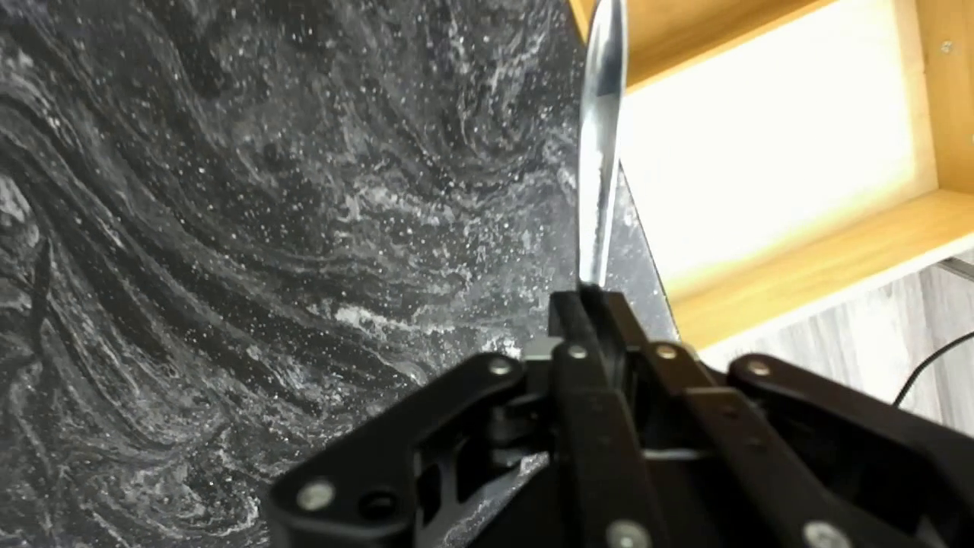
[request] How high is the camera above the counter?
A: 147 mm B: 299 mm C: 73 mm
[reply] B: 299 mm
